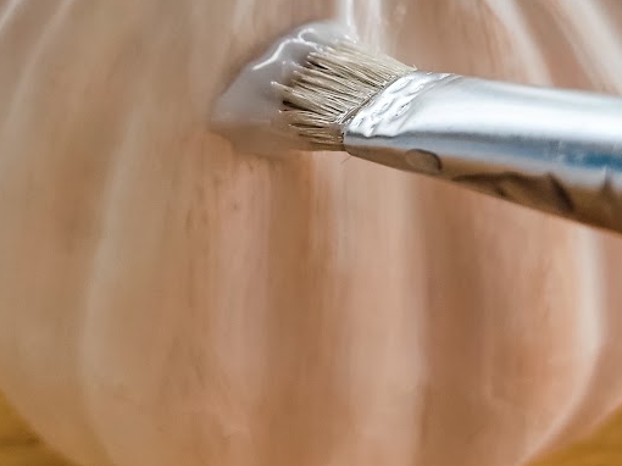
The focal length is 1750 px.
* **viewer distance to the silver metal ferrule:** 0.178 m
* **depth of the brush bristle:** 0.205 m
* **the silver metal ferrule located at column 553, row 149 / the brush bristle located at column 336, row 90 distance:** 0.035 m
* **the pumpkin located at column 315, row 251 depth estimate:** 0.219 m
